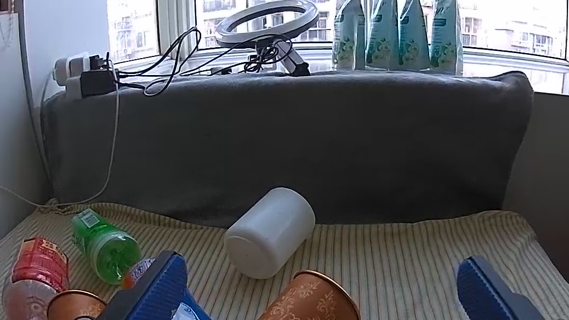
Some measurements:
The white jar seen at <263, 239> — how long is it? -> Approximately 11.1 cm
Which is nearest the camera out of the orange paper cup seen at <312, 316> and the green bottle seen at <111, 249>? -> The orange paper cup
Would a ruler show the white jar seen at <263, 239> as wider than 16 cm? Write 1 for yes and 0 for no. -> 0
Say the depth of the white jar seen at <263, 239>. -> Approximately 33.2 cm
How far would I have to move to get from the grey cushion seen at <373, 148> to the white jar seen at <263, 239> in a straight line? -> Approximately 20.6 cm
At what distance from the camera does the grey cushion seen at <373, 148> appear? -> Approximately 45.9 cm
